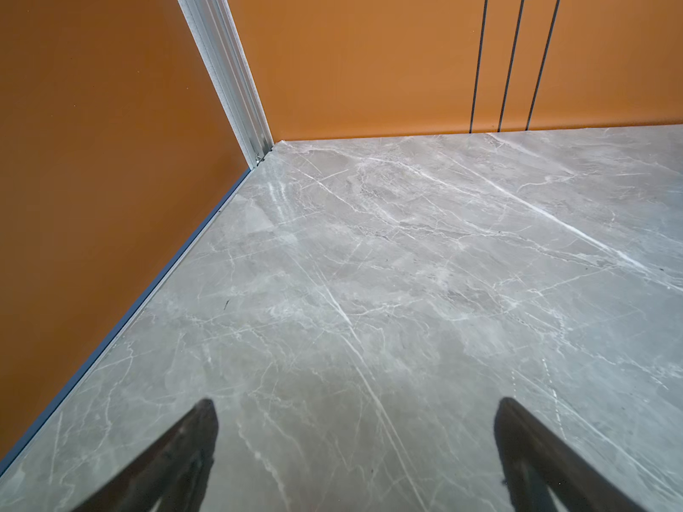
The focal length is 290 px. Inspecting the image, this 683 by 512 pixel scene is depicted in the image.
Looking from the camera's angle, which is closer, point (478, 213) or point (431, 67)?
point (478, 213)

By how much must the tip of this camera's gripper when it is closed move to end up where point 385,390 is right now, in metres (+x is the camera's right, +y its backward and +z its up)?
(0.022, -0.080, -0.027)

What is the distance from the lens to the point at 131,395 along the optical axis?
0.21m

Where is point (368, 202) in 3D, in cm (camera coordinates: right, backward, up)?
(2.9, -30.6, 5.4)

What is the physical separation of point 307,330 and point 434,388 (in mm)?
95

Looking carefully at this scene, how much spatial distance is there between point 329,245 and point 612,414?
219 millimetres

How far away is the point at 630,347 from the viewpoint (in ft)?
0.53

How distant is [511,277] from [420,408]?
0.12m

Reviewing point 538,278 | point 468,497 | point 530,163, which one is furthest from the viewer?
point 530,163

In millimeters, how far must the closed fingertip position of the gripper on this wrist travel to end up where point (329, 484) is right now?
83

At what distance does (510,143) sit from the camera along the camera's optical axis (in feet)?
1.09

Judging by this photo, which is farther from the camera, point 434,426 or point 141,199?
point 141,199

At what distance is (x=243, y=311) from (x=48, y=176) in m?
0.19

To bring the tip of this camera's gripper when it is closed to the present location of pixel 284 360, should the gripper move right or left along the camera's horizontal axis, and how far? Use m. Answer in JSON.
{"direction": "left", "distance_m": 0.044}

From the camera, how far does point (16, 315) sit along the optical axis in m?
0.23

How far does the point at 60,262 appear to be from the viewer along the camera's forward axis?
0.843 feet

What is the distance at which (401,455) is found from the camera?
152 millimetres

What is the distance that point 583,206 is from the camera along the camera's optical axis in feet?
0.80

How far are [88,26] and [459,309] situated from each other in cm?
39.1

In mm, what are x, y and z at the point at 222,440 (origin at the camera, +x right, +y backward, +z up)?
(-70, -176, -102)

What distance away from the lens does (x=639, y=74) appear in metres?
0.31

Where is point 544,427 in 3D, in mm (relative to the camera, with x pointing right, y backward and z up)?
(56, -76, -44)

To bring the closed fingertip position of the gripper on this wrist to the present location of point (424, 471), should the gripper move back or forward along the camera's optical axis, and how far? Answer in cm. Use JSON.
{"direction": "forward", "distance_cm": 5.0}

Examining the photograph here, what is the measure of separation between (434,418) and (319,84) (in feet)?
1.38

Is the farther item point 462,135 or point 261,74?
point 261,74

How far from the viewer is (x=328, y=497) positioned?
14.7cm

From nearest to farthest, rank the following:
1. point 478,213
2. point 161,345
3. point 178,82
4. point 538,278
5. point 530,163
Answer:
1. point 538,278
2. point 161,345
3. point 478,213
4. point 530,163
5. point 178,82
